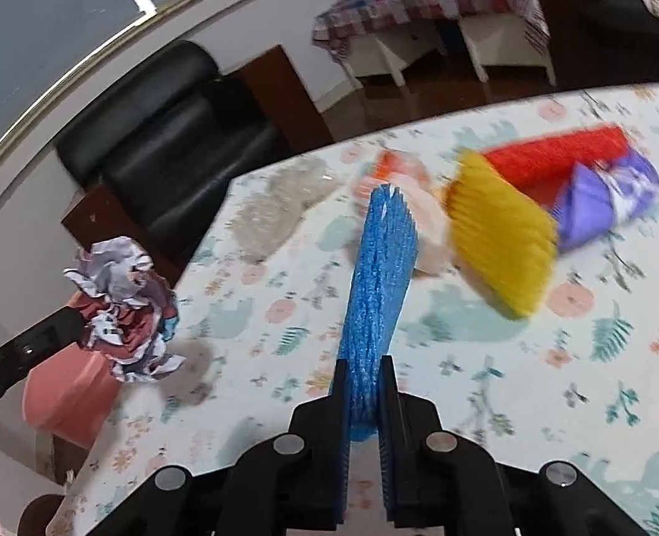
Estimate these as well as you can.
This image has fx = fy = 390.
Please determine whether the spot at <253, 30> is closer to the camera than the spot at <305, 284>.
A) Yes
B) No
B
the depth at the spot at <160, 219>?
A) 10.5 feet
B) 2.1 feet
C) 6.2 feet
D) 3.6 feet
D
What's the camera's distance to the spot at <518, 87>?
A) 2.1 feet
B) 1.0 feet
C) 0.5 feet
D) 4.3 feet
D
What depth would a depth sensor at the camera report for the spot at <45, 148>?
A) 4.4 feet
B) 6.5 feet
A
